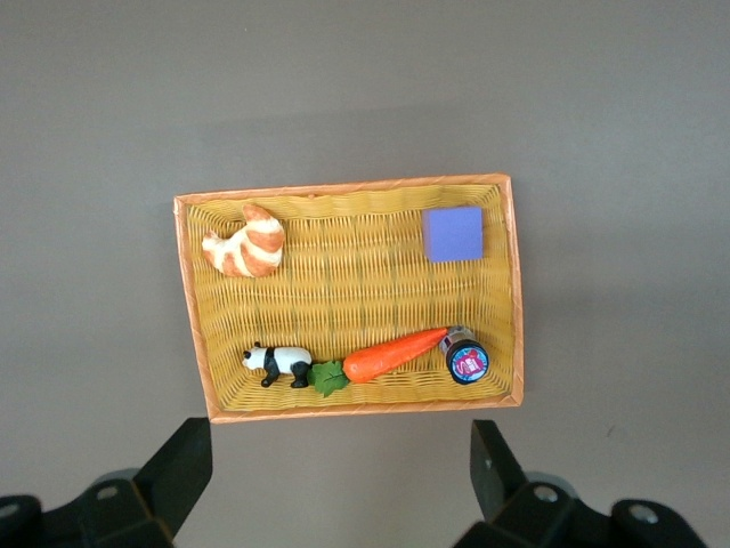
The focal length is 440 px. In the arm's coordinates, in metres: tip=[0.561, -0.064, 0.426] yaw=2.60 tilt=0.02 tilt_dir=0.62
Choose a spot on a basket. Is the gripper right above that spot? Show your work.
Basket: pixel (356, 284)
Spot straight below the gripper: (364, 290)
Gap right in the picture: about -0.011 m
Gap up in the picture: about 0.006 m
Picture right, in the arm's axes = (cos(yaw), sin(yaw)) = (cos(2.60), sin(2.60)) = (-0.857, 0.516)
Picture up, in the arm's axes = (-sin(yaw), cos(yaw)) = (-0.516, -0.857)
Move = gap right * picture right + gap up * picture up = -0.011 * (-0.857, 0.516) + 0.006 * (-0.516, -0.857) = (0.006, -0.011) m
New position = tip + move = (0.561, -0.064) + (0.006, -0.011) = (0.567, -0.075) m
Distance to move = sqrt(0.006^2 + (-0.011)^2) = 0.013 m
Lined up (within 0.02 m)? 0.013 < 0.02, so yes
